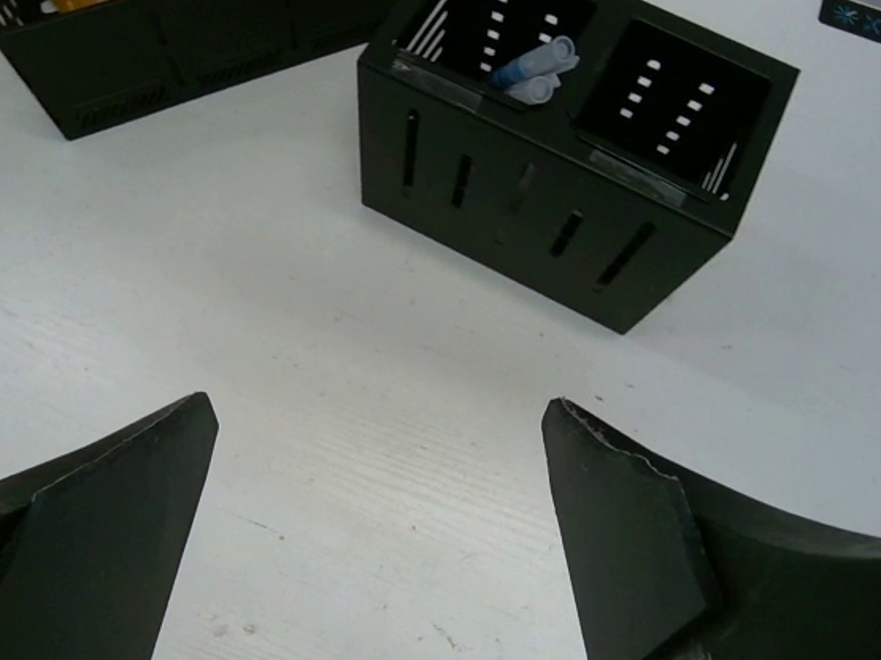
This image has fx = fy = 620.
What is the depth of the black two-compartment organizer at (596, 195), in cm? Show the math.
Actual span ~ 18.5 cm
Edge pixels: (368, 49), (742, 216)
Span in pixels = sqrt((742 - 368)**2 + (216 - 49)**2) = 410 px
Distance from the camera = focal length * actual span / span in pixels = 620 * 18.5 / 410 = 28.0 cm
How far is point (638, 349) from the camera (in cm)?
38.7
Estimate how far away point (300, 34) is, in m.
0.416
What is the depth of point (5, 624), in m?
0.073
